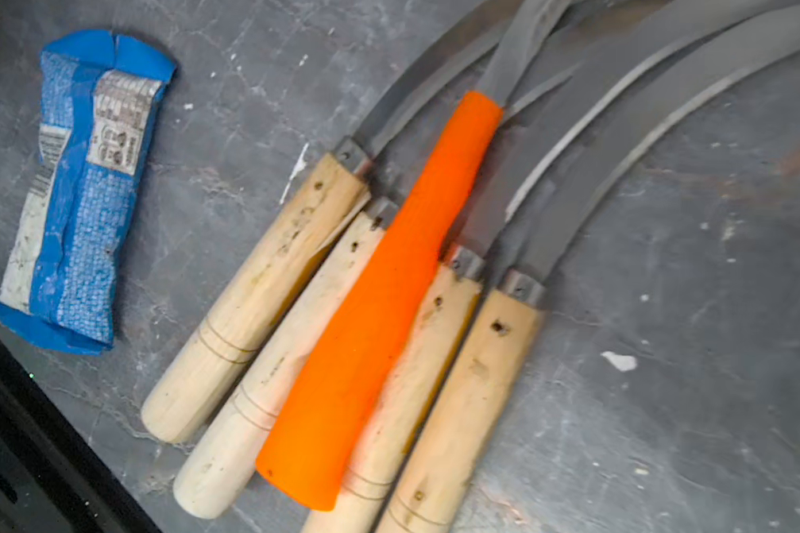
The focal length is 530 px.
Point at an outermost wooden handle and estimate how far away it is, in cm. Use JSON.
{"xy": [278, 267], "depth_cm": 20.0}
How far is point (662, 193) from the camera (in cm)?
18.4
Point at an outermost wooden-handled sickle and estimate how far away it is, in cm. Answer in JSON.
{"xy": [479, 383], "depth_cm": 18.2}
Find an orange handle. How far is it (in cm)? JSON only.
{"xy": [304, 455], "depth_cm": 17.8}
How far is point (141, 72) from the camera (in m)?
0.230
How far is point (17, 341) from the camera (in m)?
0.265
